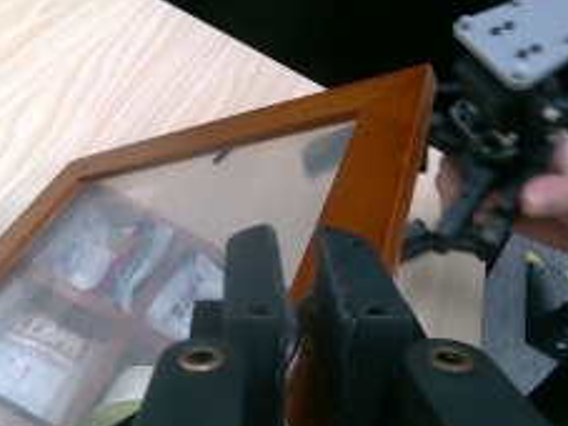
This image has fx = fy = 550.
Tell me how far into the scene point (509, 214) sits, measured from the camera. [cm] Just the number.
29.2
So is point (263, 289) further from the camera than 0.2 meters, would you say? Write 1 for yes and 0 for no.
0
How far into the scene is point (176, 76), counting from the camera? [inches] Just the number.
18.4
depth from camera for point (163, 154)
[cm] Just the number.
25.9
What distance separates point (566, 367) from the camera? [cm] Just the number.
49.0
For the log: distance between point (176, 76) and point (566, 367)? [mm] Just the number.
426
